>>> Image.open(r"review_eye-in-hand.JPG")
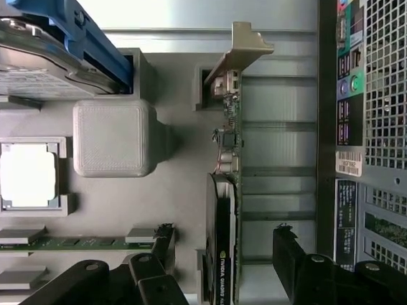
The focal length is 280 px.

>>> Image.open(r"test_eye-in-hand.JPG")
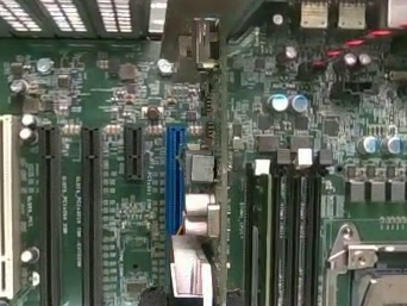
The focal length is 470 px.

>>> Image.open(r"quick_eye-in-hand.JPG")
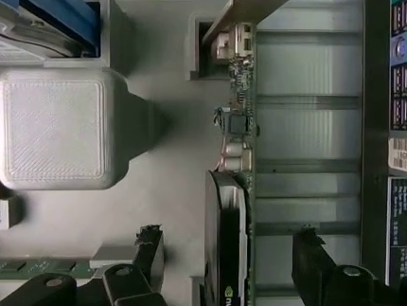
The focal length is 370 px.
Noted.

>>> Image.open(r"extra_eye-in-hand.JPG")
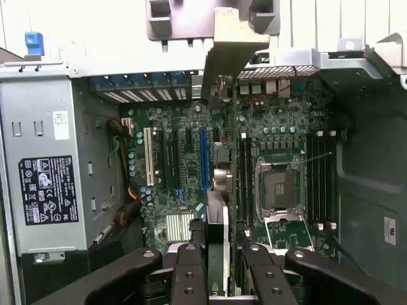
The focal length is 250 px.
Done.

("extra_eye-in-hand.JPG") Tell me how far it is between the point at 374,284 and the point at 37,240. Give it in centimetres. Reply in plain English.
Best guess: 27 centimeters.
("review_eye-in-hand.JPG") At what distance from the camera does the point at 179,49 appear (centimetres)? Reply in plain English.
I'd estimate 25 centimeters.
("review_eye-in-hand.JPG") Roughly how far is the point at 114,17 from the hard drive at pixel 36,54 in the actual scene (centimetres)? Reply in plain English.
About 15 centimeters, straight-line.
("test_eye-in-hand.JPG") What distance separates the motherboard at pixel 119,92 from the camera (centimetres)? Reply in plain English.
That's 23 centimeters.
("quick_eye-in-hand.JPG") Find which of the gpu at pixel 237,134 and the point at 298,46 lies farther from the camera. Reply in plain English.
The more distant is the point at 298,46.
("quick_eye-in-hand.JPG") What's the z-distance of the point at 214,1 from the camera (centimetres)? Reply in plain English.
22 centimeters, roughly.
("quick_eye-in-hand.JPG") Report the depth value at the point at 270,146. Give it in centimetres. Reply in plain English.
Around 23 centimeters.
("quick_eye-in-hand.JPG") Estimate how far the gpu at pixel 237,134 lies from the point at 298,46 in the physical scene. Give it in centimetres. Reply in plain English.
Around 10 centimeters.
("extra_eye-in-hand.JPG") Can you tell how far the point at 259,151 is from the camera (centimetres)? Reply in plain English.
39 centimeters, roughly.
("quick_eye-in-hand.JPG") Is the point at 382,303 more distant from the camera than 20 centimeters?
no
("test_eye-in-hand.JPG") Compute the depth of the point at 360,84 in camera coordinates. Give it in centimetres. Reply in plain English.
Its depth is about 23 centimeters.
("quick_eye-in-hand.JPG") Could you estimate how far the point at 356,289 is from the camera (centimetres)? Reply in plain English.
Estimated at 10 centimeters.
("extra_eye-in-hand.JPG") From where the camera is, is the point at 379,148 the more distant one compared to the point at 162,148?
no
